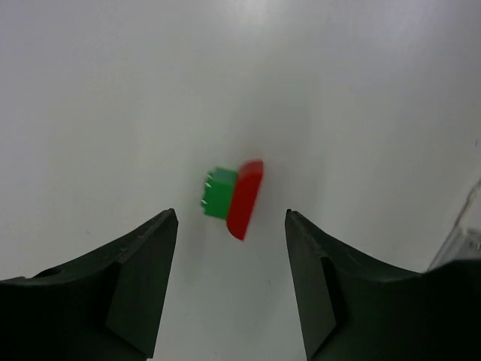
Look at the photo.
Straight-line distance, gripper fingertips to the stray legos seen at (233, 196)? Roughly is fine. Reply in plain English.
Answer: roughly 9 cm
